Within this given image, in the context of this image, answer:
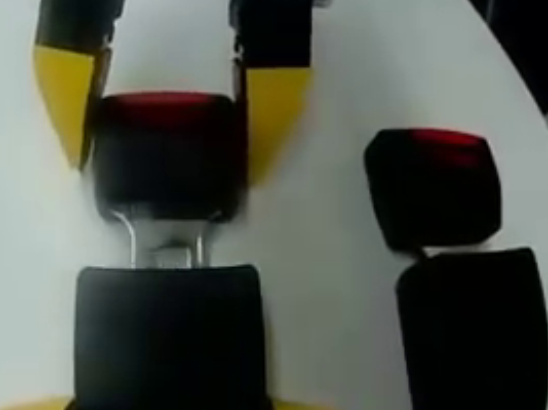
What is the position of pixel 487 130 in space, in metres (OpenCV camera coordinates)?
(0.117, -0.038, 0.212)

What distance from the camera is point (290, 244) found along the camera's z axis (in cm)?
15.4

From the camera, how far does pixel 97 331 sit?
0.10 meters

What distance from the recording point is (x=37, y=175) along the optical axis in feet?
0.47

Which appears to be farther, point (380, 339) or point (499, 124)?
point (499, 124)

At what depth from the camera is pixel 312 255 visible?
0.507 feet

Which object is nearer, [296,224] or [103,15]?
[103,15]

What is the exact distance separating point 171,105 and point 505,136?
0.18 meters

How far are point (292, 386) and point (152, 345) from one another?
2.14 inches

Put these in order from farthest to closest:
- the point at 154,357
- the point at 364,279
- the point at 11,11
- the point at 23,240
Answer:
the point at 11,11, the point at 364,279, the point at 23,240, the point at 154,357

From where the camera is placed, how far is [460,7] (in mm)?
273

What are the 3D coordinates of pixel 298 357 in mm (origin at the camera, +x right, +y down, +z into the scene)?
(10, 49, 136)

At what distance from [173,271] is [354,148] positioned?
4.06 inches

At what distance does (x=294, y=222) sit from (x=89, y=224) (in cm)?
7.3

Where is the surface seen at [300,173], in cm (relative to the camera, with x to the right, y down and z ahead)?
(1.1, -1.2, 17.0)

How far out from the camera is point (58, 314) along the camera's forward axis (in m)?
0.12

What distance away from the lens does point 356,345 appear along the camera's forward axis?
0.467ft

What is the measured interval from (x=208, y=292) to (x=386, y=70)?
0.521 ft

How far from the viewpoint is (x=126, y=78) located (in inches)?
6.87

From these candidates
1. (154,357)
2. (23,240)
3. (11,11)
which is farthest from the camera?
(11,11)

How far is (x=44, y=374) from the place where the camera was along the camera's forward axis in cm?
11.3

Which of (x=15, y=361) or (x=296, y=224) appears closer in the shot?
(x=15, y=361)
